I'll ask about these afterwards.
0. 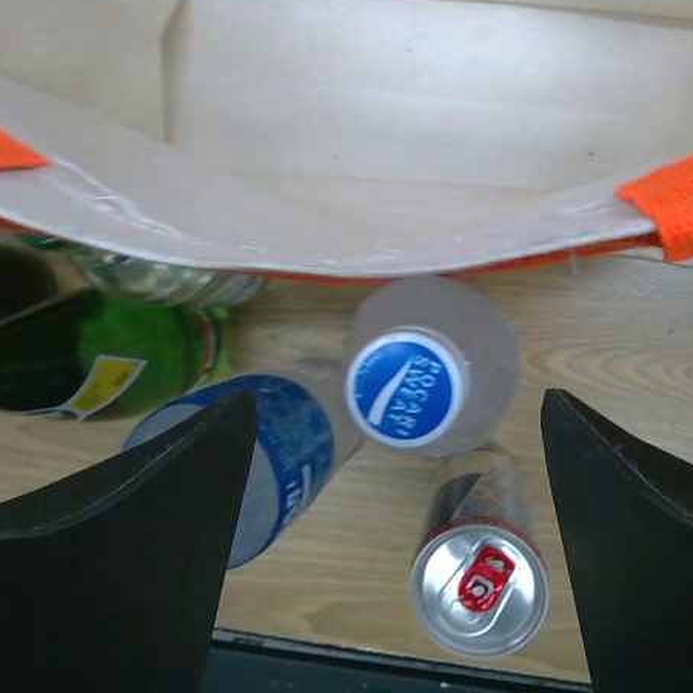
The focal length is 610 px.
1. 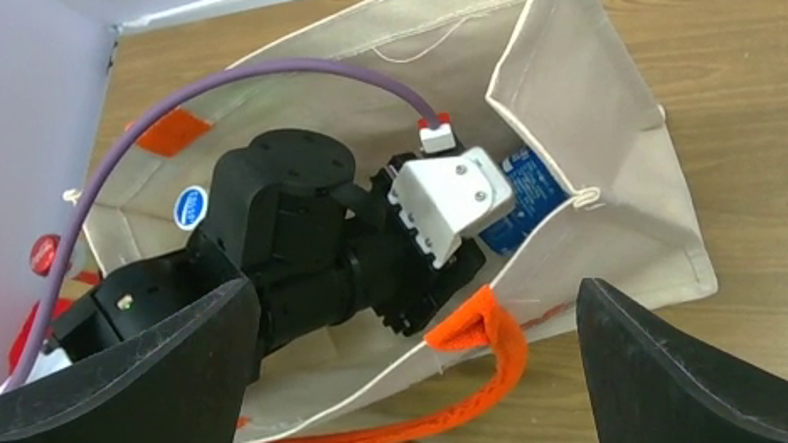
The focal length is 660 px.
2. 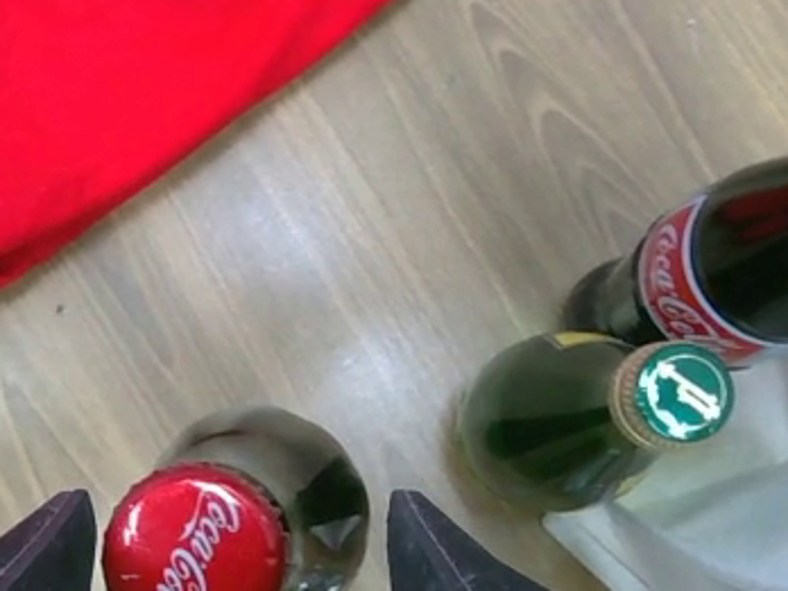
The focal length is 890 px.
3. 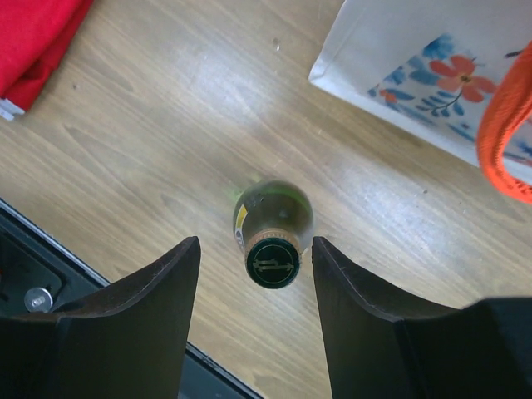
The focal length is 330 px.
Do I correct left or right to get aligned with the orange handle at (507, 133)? Right
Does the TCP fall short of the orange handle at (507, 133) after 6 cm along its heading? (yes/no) No
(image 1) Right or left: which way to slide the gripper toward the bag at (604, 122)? Right
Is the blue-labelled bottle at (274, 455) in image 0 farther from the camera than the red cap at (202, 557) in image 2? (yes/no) Yes
